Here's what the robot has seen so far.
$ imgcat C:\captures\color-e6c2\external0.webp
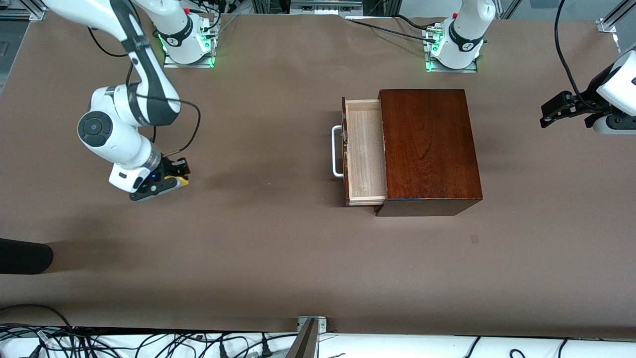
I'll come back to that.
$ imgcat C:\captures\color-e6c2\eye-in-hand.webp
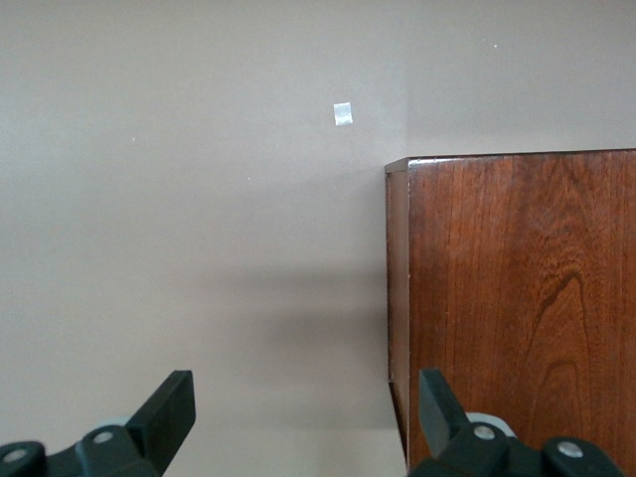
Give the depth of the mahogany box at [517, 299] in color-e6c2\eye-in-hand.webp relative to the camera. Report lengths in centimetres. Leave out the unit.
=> 36.9
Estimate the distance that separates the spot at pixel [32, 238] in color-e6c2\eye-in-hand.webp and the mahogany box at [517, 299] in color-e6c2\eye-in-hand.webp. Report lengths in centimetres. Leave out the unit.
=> 68.7
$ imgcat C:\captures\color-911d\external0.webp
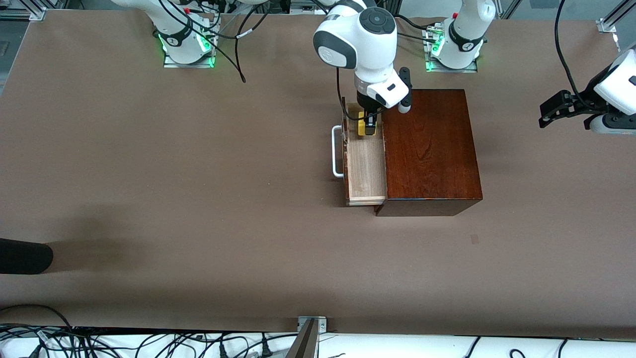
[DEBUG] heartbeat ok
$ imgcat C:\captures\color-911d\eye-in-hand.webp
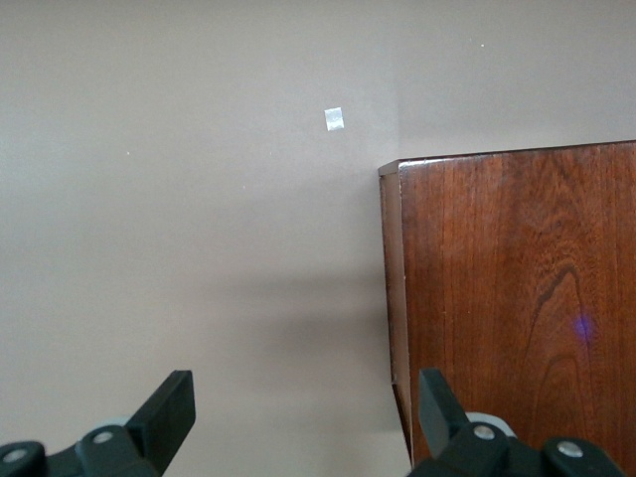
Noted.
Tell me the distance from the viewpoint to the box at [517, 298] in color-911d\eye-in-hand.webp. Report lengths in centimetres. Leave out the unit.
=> 37.0
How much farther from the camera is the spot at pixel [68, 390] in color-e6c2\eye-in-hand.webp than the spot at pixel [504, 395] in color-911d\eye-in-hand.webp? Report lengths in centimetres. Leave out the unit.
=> 25.2
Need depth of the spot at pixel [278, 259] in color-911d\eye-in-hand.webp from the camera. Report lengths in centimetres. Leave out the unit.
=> 58.8
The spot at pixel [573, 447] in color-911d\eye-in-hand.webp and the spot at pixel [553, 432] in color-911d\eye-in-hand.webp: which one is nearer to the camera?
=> spot at pixel [573, 447] in color-911d\eye-in-hand.webp
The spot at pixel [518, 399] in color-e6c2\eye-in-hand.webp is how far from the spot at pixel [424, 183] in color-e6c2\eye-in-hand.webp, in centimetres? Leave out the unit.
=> 23.8
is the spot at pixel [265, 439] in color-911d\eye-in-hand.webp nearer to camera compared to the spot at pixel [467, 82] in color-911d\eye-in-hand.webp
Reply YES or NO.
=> NO
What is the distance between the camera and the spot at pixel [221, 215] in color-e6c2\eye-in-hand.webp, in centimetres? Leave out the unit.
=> 58.1
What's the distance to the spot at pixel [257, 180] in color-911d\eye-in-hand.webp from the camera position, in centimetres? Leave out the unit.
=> 57.2
